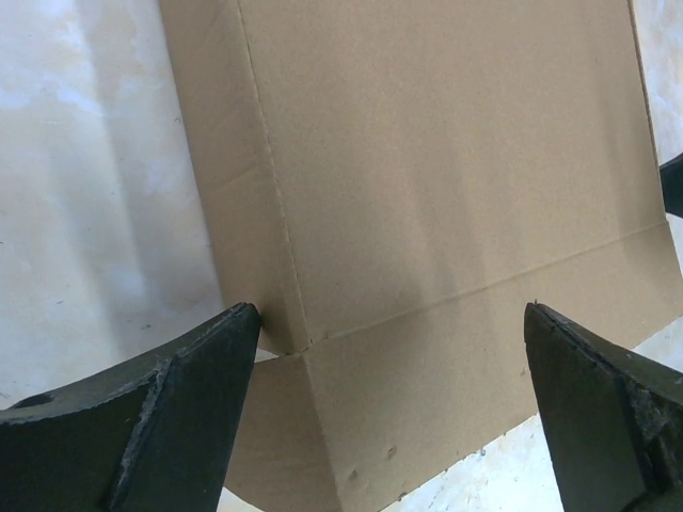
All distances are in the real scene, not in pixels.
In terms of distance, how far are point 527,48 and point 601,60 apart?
0.07m

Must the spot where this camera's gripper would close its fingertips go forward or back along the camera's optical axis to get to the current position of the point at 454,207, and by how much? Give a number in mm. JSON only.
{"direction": "forward", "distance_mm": 28}

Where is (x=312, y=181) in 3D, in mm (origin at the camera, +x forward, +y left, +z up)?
(147, 9, 23)

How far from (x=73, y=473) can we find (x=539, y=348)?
0.11 metres

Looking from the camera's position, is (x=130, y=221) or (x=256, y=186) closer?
(x=256, y=186)

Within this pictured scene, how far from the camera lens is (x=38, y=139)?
165mm

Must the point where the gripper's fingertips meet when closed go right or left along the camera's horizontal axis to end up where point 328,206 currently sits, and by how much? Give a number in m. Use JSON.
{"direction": "left", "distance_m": 0.020}

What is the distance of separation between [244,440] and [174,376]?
0.09 meters

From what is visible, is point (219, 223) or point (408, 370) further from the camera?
point (219, 223)

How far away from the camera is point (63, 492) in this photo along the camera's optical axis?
0.07 m

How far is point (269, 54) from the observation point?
0.15m

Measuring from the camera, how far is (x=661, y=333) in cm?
38.1

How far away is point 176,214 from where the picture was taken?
186mm

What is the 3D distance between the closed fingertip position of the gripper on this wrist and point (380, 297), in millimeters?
9

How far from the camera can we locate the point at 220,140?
16.3 cm

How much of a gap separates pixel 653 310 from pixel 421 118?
0.19 meters

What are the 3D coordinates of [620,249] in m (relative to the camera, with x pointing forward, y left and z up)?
(0.239, -0.154, 0.004)

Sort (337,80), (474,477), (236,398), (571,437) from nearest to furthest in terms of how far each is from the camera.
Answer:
(571,437), (236,398), (337,80), (474,477)

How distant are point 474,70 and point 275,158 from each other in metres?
0.10

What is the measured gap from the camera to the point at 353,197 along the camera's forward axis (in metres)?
0.15

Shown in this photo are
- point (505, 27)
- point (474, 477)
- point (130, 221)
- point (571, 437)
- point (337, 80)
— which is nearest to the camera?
point (571, 437)

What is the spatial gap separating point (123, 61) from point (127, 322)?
0.10m

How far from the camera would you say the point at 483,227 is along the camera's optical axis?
0.18 meters

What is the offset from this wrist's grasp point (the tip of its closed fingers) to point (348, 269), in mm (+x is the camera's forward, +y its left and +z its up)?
(1, 13, 15)

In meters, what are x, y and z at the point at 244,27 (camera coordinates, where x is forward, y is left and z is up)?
(0.144, 0.029, 0.070)

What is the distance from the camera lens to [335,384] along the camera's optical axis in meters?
0.14

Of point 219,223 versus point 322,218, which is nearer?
point 322,218
